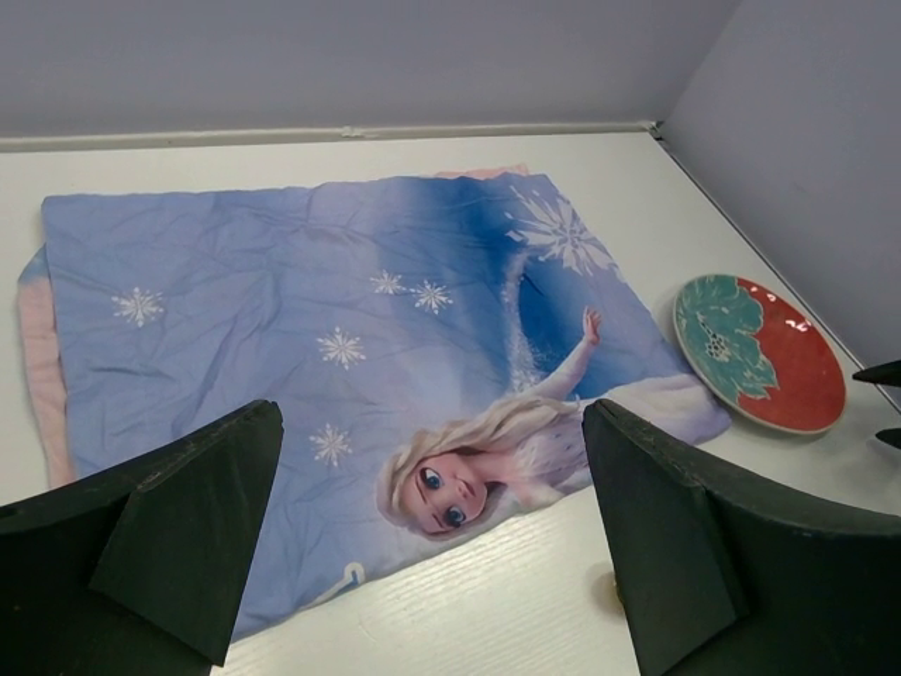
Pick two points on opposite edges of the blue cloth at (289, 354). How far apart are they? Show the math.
Real span: about 56.0 cm
Opposite edges: (70, 449), (583, 228)
Apparent span = sqrt((583 - 70)^2 + (449 - 228)^2) = 559 px
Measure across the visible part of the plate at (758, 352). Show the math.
Real span: about 21.2 cm
Opposite edges: (688, 283), (831, 426)
Apparent span = sqrt((831 - 688)^2 + (426 - 283)^2) = 202 px
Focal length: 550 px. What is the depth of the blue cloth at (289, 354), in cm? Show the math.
Depth = focal length * real span / apparent span = 550 * 56.0 / 559 = 55.1 cm
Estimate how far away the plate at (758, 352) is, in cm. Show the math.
Depth = focal length * real span / apparent span = 550 * 21.2 / 202 = 57.7 cm
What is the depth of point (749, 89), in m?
0.79
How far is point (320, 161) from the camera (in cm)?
62.8
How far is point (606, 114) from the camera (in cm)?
86.7
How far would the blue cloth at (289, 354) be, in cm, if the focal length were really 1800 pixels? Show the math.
Depth = focal length * real span / apparent span = 1800 * 56.0 / 559 = 180.3 cm
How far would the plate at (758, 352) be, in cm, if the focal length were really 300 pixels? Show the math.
Depth = focal length * real span / apparent span = 300 * 21.2 / 202 = 31.5 cm
